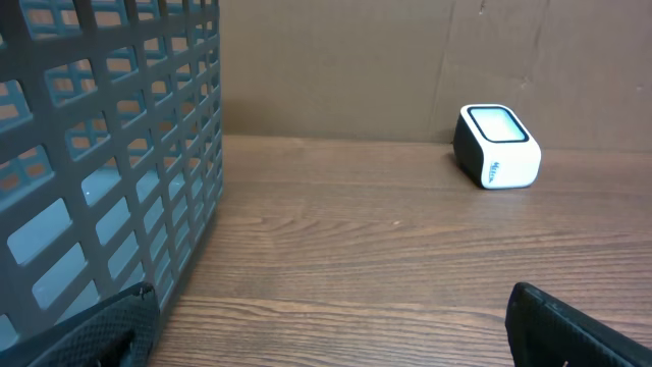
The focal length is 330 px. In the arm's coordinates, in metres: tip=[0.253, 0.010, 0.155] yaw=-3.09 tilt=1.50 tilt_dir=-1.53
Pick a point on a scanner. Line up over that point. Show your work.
Scanner: at (498, 145)
Where the gripper would land: below the picture
Error right in the picture ≈ 0.244 m
Error up in the picture ≈ 0.358 m
Picture right, in the arm's axes = (cos(yaw), sin(yaw)) = (cos(-3.09), sin(-3.09)) = (-0.999, -0.052)
Picture up, in the arm's axes = (-sin(yaw), cos(yaw)) = (0.052, -0.999)
Move = error right × picture right + error up × picture up = 0.244 × (-0.999, -0.052) + 0.358 × (0.052, -0.999) = (-0.225, -0.370) m
New position = tip + move = (0.253, 0.010) + (-0.225, -0.370) = (0.028, -0.360) m
Distance to move = √((-0.225)² + (-0.370)²) = 0.433 m
Lined up already (within 0.02 m)? 0.433 ≥ 0.02, so no
